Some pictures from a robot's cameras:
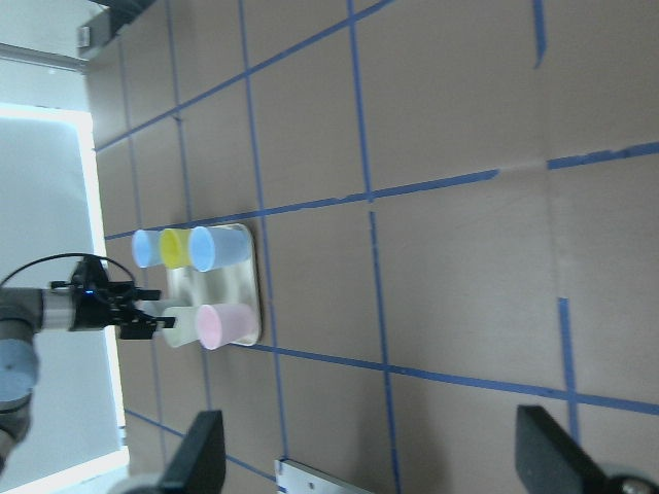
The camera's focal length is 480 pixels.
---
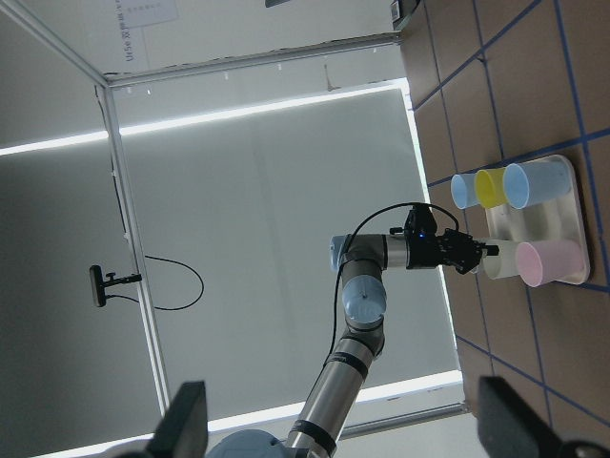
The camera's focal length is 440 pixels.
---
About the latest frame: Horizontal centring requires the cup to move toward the left.
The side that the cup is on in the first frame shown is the left.
